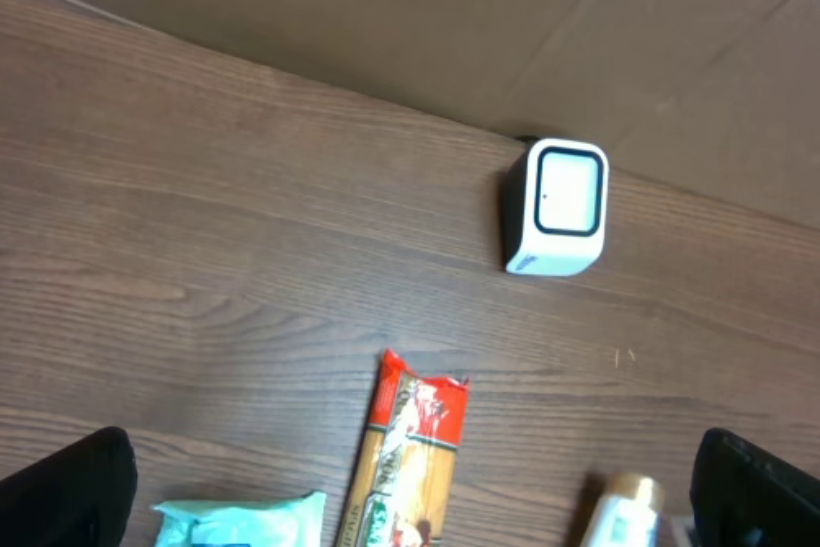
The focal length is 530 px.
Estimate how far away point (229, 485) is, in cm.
44.0
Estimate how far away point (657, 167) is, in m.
0.63
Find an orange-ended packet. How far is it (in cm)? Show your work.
Location: (391, 531)
Opposite edges: (360, 456), (450, 478)
Size in the image = √((450 - 360)² + (478 - 456)²) = 93 px
Real size ≈ 8.1 cm
Depth = focal length · real size / size in the image = 530 · 8.1 / 93 = 46.2 cm
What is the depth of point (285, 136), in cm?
54.6
